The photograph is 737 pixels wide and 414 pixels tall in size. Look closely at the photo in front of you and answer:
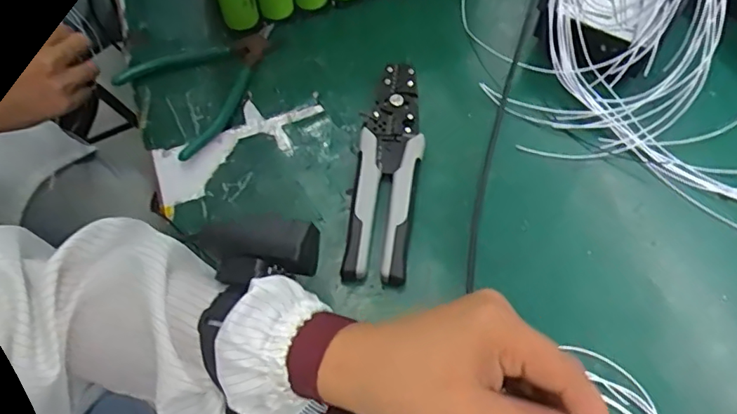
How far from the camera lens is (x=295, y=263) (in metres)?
0.329

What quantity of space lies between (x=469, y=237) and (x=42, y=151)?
1.627ft

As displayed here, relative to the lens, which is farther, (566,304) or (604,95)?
(604,95)

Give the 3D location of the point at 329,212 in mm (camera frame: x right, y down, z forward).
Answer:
(-30, 5, 429)

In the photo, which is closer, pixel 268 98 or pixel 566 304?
pixel 566 304

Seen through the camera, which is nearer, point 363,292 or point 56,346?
point 56,346

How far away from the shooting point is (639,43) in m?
0.444

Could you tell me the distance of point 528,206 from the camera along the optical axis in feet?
1.385

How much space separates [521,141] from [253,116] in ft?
0.728

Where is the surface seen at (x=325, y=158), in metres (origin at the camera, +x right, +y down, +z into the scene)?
(-0.035, -0.039, 0.450)

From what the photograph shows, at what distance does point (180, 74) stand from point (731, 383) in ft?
1.550

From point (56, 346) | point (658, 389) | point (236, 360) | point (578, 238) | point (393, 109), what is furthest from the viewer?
point (393, 109)

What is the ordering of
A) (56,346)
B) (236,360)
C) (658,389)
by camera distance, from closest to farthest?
1. (236,360)
2. (56,346)
3. (658,389)

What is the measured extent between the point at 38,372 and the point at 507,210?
323 millimetres

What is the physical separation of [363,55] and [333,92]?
0.160 feet

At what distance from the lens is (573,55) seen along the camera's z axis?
46.4cm

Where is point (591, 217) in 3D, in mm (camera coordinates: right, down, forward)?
(170, 8, 425)

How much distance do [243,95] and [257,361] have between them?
0.822ft

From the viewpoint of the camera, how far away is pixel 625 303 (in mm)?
391

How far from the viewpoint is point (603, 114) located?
45.5 centimetres

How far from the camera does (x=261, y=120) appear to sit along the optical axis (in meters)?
0.465

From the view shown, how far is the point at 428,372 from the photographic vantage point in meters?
0.267

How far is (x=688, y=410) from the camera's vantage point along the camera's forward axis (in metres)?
0.361
